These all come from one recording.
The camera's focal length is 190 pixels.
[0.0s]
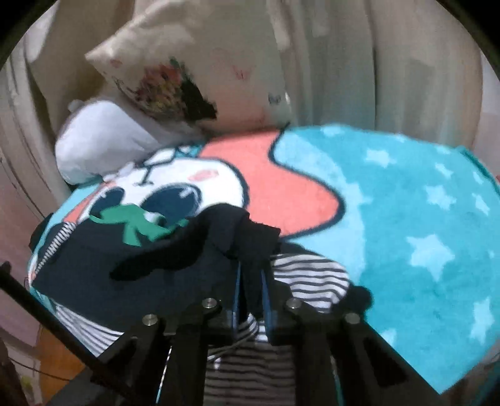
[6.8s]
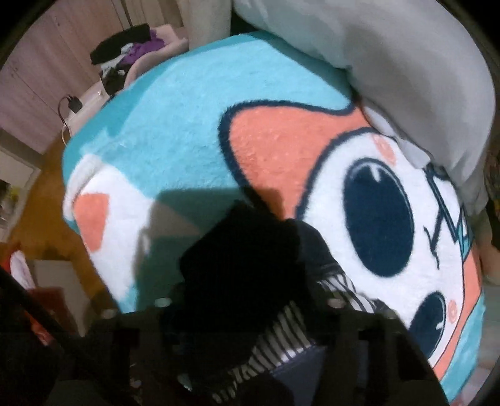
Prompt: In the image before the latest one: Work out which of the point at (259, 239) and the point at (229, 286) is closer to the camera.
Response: The point at (229, 286).

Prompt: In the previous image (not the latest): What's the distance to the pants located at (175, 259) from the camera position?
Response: 14.9 cm.

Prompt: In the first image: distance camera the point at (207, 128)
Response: 34.3 cm.

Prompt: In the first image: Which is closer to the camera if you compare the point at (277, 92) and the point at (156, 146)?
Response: The point at (277, 92).

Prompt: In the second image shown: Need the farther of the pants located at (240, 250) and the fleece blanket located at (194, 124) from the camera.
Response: The fleece blanket.

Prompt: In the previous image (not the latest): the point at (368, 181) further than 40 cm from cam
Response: No.

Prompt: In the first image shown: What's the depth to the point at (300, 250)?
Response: 12.8 cm.

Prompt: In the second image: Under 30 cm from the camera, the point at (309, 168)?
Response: Yes.

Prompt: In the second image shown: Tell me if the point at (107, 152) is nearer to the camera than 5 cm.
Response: No.

